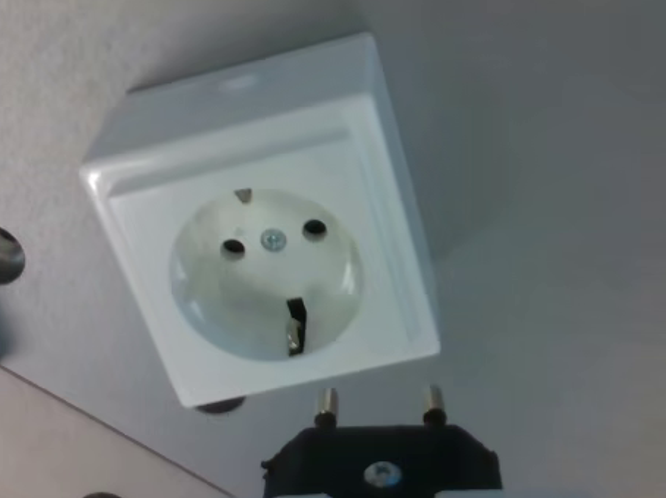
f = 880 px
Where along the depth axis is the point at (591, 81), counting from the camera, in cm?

21.4 centimetres

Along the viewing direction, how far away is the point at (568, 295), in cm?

23.9 centimetres

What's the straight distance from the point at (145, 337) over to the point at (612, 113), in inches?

5.3 inches

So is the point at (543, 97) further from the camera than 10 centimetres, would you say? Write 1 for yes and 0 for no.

1

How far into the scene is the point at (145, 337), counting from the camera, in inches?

9.8 inches

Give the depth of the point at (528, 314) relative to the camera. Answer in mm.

242 millimetres

